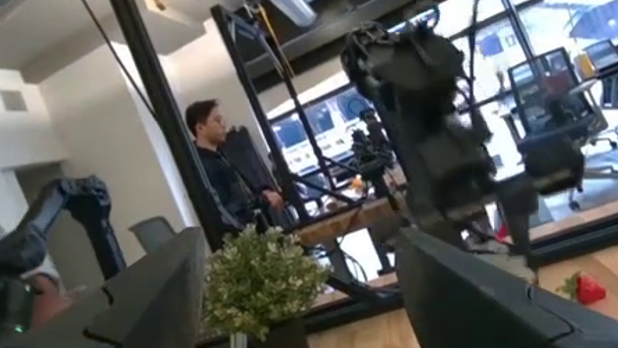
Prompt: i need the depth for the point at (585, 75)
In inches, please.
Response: about 150.8 in

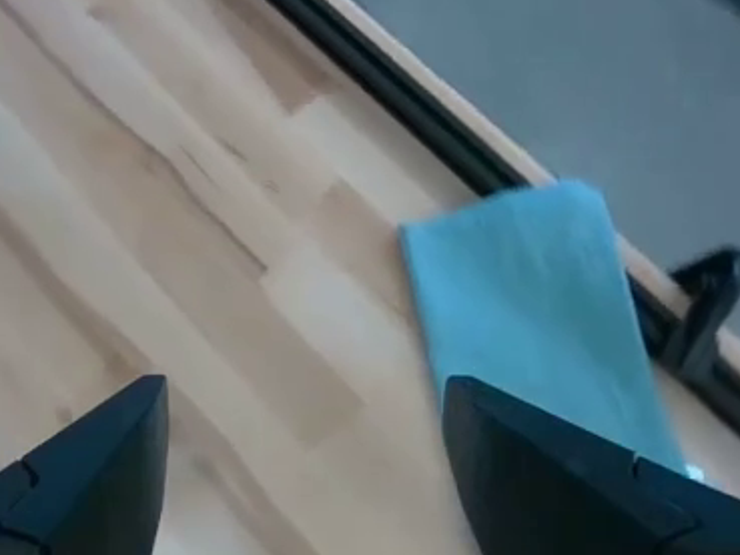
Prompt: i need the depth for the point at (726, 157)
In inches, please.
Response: about 57.9 in

